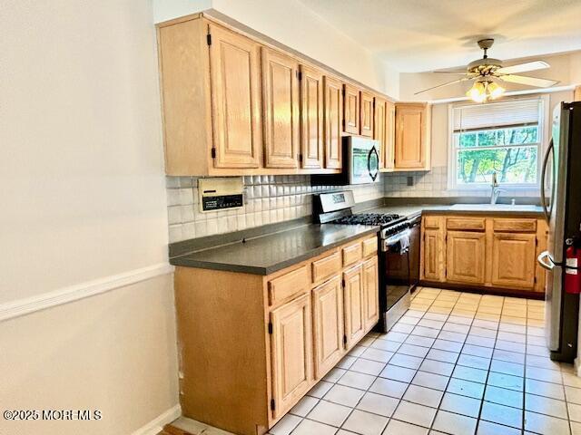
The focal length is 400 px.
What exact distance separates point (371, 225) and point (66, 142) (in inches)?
90.1

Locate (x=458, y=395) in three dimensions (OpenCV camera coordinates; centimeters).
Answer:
(100, 106, 239)

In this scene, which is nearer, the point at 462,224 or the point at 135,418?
the point at 135,418

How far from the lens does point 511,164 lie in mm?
4648

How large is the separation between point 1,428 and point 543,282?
442 cm

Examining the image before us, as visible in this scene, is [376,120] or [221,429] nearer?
[221,429]

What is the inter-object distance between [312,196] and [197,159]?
1673mm

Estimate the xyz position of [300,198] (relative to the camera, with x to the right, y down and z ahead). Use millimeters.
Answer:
(89, -166, 3422)

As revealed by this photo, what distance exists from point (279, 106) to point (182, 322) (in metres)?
1.41

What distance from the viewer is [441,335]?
3.27 metres

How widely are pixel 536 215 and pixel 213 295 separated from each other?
345 centimetres

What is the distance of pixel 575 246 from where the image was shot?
2.63 meters

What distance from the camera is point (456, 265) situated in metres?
4.43

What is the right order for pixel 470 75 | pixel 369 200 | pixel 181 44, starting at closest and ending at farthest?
pixel 181 44
pixel 470 75
pixel 369 200

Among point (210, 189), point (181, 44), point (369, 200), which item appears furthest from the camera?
point (369, 200)

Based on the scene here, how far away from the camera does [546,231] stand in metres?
3.98

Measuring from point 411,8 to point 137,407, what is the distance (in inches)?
118

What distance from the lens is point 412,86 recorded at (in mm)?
4633

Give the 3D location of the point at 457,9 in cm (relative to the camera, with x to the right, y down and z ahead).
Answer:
(117, -146, 282)

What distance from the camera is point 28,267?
5.16ft

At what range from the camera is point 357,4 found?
2697 millimetres

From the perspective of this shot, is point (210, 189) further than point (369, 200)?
No

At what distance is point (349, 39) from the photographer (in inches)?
133
